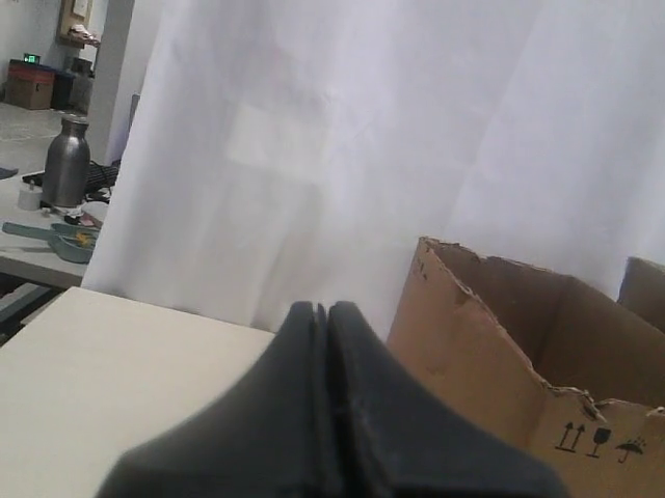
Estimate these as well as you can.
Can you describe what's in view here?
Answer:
A pale tabletop stands in front of a hanging white sheet, with an open brown cardboard box on the right and dark gripper fingers at the bottom centre. To the left, past the edge of the sheet, another surface holds a metal bottle, a greenish pan-like item and other clutter. More of the room is visible farther back, with boxes and a small green light.
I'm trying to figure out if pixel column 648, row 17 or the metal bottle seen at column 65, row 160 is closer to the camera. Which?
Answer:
pixel column 648, row 17
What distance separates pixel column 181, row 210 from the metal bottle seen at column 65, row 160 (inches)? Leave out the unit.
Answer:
16.7
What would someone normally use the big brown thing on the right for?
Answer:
It is a cardboard box, normally used for packing, storing or shipping things.
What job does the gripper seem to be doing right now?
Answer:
No clear task is under way, as the gripper is just over a bare part of the table beside an open box.
